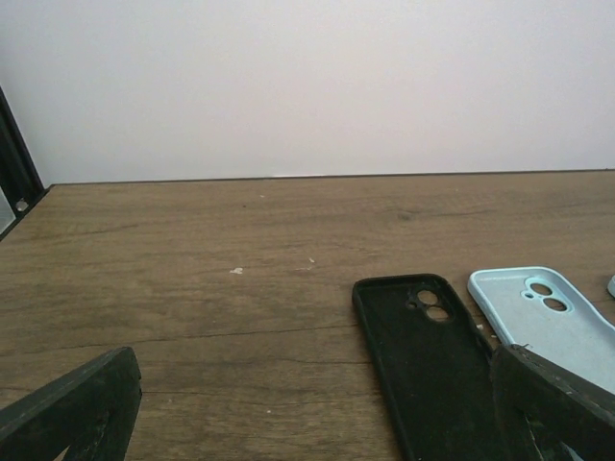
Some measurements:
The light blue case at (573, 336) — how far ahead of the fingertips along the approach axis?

about 13.0 cm

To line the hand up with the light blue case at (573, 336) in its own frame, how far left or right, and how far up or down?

right 17.9 cm, down 10.0 cm

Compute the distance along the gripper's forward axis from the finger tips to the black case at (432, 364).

about 10.7 cm

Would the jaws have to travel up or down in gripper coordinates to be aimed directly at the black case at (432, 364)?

down

